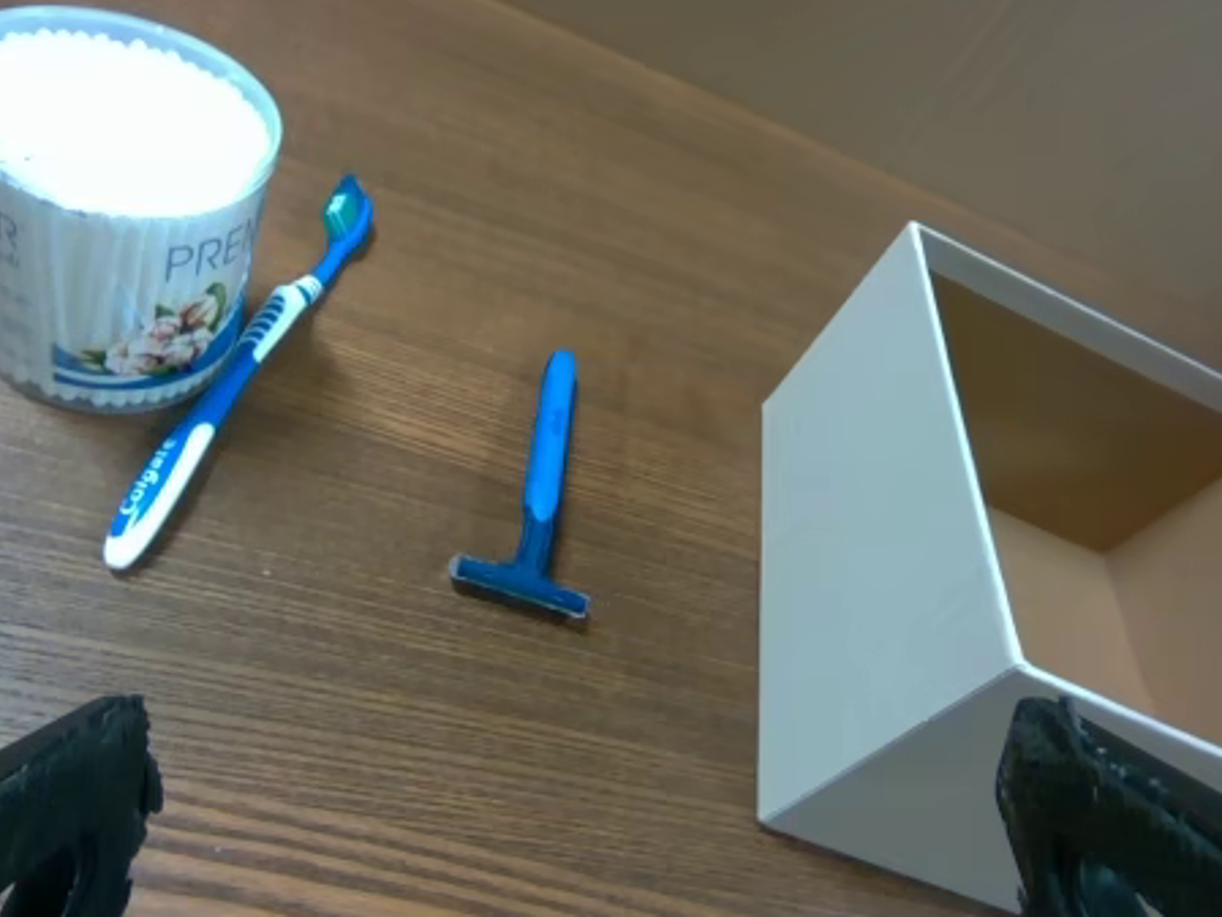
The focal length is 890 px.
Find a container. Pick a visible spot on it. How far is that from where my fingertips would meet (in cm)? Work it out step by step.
Where the fingertips would meet: at (572, 742), depth ≈ 9.5 cm
Container: at (85, 278), depth ≈ 21.7 cm
Forward = object depth − fingertip depth = 21.7 − 9.5 = 12.2 cm
Right of the fingertips ≈ -12.1 cm
Down from the fingertips ≈ -7.1 cm
Straight-line distance = √(forward² + right² + down²) = √(12.2² + (-12.1)² + (-7.1)²) = 18.6 cm
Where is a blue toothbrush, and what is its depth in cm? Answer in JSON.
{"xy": [164, 477], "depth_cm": 24.1}
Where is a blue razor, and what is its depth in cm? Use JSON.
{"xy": [515, 580], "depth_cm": 26.5}
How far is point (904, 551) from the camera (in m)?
0.239
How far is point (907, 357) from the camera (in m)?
0.282
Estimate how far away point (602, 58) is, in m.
0.557
